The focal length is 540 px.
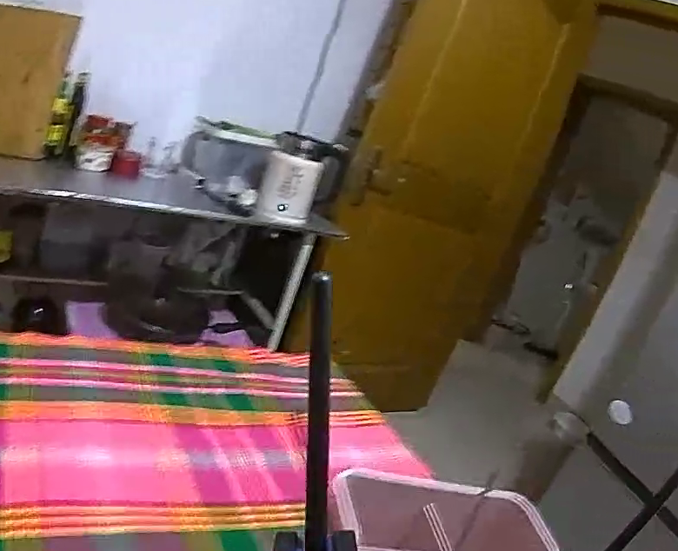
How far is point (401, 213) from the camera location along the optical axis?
5.743 ft

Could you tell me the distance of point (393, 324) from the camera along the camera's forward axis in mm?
1963

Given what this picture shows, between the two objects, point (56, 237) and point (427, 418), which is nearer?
point (56, 237)

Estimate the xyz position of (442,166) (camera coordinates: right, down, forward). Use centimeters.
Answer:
(34.5, -37.7, 176.6)

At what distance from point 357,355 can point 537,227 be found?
2166 millimetres

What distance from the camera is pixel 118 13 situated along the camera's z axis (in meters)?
1.368

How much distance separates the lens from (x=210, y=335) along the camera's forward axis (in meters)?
1.457

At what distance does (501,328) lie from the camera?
3684mm

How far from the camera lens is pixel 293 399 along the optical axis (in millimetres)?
634

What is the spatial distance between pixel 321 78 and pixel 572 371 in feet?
7.197

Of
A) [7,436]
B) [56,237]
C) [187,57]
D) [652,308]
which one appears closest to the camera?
[7,436]

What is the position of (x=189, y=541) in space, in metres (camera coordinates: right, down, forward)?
(-0.115, 0.199, 0.361)

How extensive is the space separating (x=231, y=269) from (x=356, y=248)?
42.1cm

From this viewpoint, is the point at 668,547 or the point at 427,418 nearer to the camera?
the point at 668,547

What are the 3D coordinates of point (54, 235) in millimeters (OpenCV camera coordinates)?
(-814, -156, 1407)

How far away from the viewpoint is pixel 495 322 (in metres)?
3.650

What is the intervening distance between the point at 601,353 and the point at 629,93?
5.231 ft

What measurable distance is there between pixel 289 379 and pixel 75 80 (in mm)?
1212

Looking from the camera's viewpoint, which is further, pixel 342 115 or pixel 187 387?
pixel 342 115

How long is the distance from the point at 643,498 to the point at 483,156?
4.138 feet

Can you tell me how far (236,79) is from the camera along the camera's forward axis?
1651 millimetres

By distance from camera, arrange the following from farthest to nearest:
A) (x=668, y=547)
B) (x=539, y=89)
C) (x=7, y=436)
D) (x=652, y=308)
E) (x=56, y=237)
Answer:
(x=652, y=308) > (x=539, y=89) > (x=56, y=237) > (x=668, y=547) > (x=7, y=436)

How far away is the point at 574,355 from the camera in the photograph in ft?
9.653
